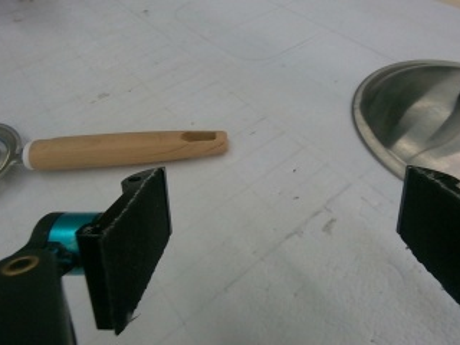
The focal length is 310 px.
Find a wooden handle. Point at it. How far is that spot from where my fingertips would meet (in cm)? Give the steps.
Where the fingertips would meet: pixel (275, 190), depth ≈ 11.2 cm
Wooden handle: pixel (122, 148), depth ≈ 18.8 cm
Forward = object depth − fingertip depth = 18.8 − 11.2 = 7.6 cm
Right of the fingertips ≈ -8.6 cm
Down from the fingertips ≈ -2.1 cm
Distance = √(forward² + right² + down²) = √(7.6² + (-8.6)² + (-2.1)²) = 11.7 cm
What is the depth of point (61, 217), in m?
0.076
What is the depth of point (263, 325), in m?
0.139
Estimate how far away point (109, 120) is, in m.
0.228
